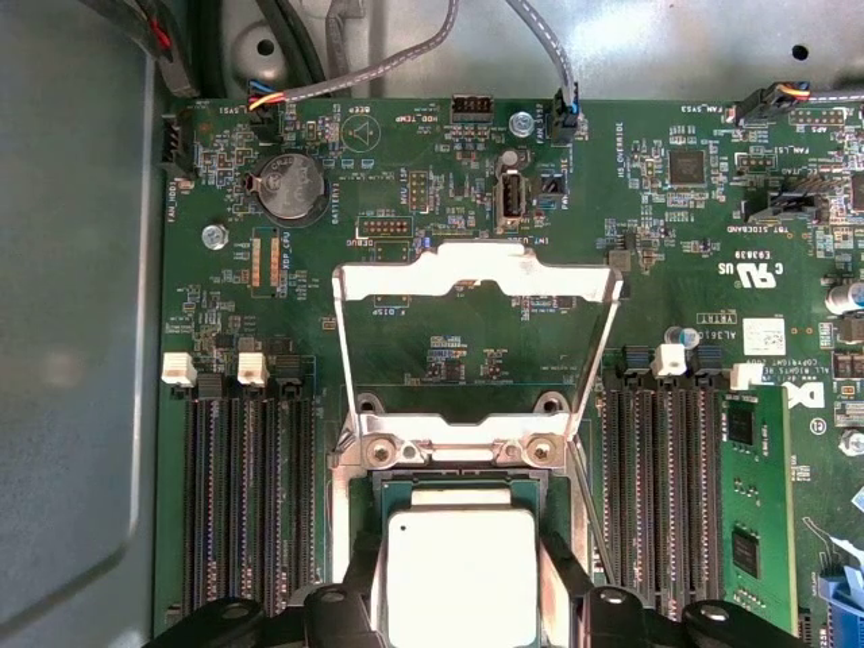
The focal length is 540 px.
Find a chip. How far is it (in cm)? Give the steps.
Pixel: (685, 162)
Endpoints: (670, 167), (704, 167)
Apparent size = 704 - 670 = 34 px
Actual size ≈ 1.1 cm
Depth = focal length × actual size / apparent size = 540 × 1.1 / 34 = 17.5 cm
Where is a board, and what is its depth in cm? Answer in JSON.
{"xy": [658, 182], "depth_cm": 16.6}
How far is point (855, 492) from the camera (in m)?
0.16
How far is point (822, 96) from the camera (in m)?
0.17
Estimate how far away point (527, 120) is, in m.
0.17
